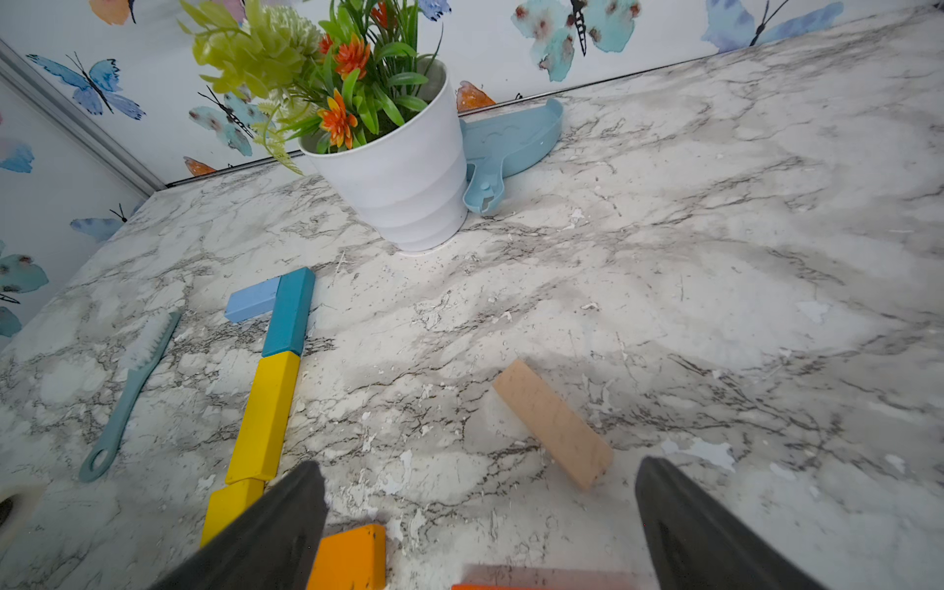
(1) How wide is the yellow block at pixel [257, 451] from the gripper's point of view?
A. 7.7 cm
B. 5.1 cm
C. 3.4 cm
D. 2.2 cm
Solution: C. 3.4 cm
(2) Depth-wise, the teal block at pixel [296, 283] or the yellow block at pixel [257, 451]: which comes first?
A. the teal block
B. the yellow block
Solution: B. the yellow block
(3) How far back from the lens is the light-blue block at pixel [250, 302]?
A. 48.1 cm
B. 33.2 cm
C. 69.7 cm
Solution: B. 33.2 cm
